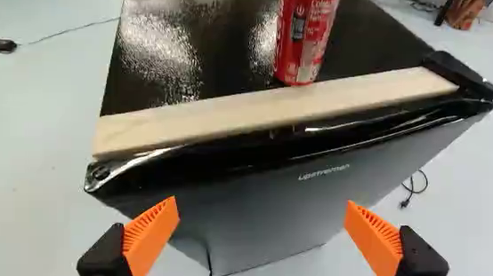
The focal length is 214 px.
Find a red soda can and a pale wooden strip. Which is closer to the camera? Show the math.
Red soda can: at (307, 29), depth ~ 20.5 cm
Pale wooden strip: at (264, 111), depth ~ 24.0 cm
Compare the depths: 20.5 < 24.0
Closer to the camera: red soda can
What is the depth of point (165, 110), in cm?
24.1
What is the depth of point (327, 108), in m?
0.245
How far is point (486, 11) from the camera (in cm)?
238.4
